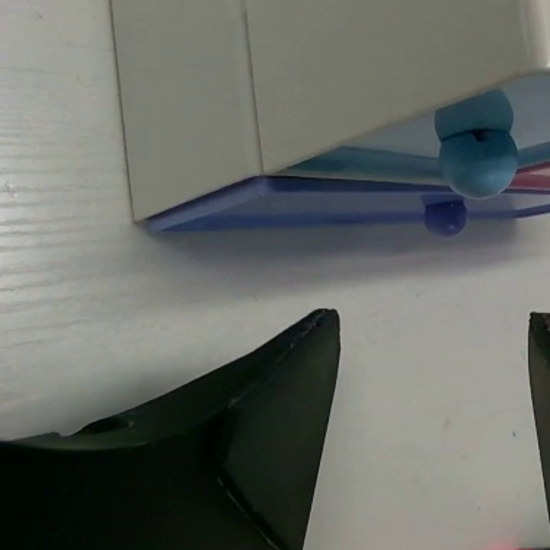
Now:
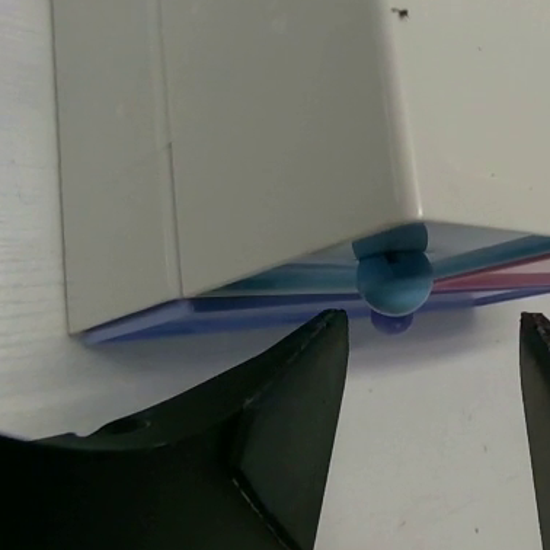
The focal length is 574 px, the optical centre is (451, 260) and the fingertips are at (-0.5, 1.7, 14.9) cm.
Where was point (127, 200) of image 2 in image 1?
[194, 77]
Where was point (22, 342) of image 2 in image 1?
[90, 228]
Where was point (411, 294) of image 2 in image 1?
[497, 175]
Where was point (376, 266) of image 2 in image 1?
[463, 145]
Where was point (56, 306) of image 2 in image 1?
[119, 193]
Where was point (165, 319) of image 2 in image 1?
[238, 201]
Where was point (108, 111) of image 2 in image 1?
out of view
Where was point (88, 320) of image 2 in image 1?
[153, 207]
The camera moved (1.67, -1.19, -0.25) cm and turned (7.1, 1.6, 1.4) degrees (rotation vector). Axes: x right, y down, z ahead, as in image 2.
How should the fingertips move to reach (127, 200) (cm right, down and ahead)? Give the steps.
Same point in image 1: (194, 77)
Lens distortion: small
With the camera's turn undone = (194, 77) rotated by (-7.1, -1.6, -1.4) degrees = (179, 157)
Disparity in x = 179 - 127 = 52 px
Pixels from centre = 179 - 451 = -272 px
Depth = (focal length · move right - pixels from centre · move ahead) / disparity = (574 · 1.67 - (-272) · (-0.25)) / 52 = (958.58 - 68) / 52 = 890.58 / 52 = 17.1 cm
Right of the camera = (x - centre x) · depth / focal length = (127 - 451) · 17.1 / 574 = -9.7 cm
Down from the camera = (y - centre y) · depth / focal length = (200 - 260) · 17.1 / 574 = -1.8 cm
Offset = (right, down, depth) - fingertips = (-9.7, -1.8, 17.1) - (-0.5, 1.7, 14.9) = (-9.2, -3.5, 2.2) cm
If I closed now, would that point be between the fingertips? no
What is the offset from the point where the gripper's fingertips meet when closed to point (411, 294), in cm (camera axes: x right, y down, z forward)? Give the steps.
Same point in image 1: (497, 175)
Lens distortion: small
With the camera's turn undone = (497, 175) rotated by (-7.1, -1.6, -1.4) degrees = (479, 246)
Disparity in x = 479 - 411 = 68 px
Pixels from centre = 479 - 451 = 28 px
Depth = (focal length · move right - pixels from centre · move ahead) / disparity = (574 · 1.67 - 28 · (-0.25)) / 68 = (958.58 - (-7)) / 68 = 965.58 / 68 = 14.2 cm
Right of the camera = (x - centre x) · depth / focal length = (411 - 451) · 14.2 / 574 = -1.0 cm
Down from the camera = (y - centre y) · depth / focal length = (294 - 260) · 14.2 / 574 = 0.8 cm
Offset = (right, down, depth) - fingertips = (-1.0, 0.8, 14.2) - (-0.5, 1.7, 14.9) = (-0.5, -0.9, -0.7) cm
If I closed now, would that point be between the fingertips? maybe
